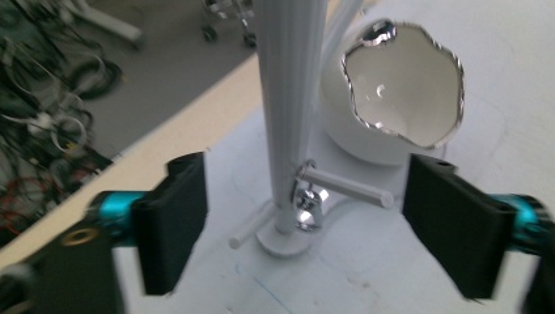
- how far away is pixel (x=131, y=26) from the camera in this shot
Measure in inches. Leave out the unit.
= 50.3
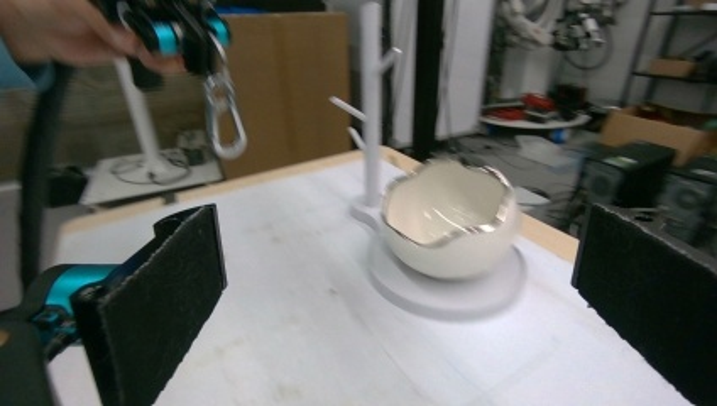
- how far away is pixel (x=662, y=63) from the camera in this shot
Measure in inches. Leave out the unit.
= 94.7
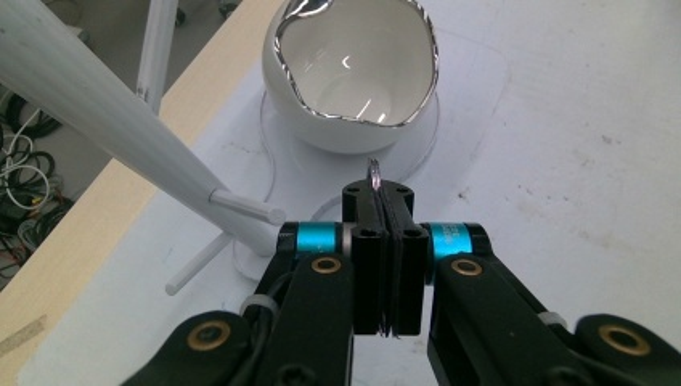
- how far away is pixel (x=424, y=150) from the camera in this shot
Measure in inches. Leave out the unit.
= 12.0
